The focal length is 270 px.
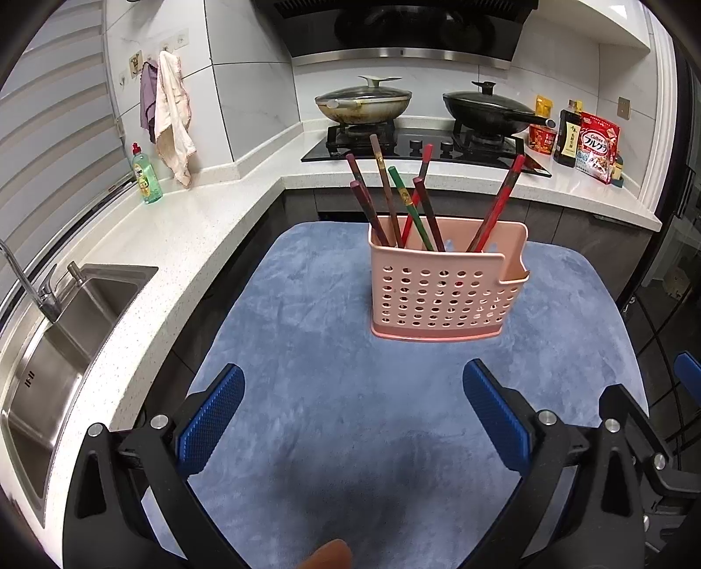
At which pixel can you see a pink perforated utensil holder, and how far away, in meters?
[443, 289], 0.273 meters

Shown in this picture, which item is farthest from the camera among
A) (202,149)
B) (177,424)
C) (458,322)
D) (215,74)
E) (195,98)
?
(202,149)

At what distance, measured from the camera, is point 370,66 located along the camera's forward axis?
33.14 inches

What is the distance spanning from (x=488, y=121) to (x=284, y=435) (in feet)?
2.93

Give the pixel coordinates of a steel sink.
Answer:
[57, 350]

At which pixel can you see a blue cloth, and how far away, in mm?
(333,359), 328 mm

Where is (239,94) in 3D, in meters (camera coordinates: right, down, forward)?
(-0.327, -0.558, 0.598)

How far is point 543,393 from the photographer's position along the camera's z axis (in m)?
0.26

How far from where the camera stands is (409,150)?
0.72m

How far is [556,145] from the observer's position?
0.70 meters

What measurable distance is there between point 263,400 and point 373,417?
131 mm

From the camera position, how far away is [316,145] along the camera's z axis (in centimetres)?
82.6

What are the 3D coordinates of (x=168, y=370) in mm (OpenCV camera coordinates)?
(-280, 133, 327)

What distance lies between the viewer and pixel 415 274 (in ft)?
0.86

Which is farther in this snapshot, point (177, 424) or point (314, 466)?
point (314, 466)

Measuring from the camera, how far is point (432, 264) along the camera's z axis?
250 mm

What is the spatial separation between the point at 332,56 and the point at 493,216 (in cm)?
101.3

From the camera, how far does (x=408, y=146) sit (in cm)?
75.6

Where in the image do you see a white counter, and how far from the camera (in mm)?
(175,228), 522 mm

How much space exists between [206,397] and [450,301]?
260mm

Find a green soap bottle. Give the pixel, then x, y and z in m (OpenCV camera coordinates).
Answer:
(147, 177), at (-0.672, -0.350, 0.649)

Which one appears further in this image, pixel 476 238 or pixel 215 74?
pixel 215 74
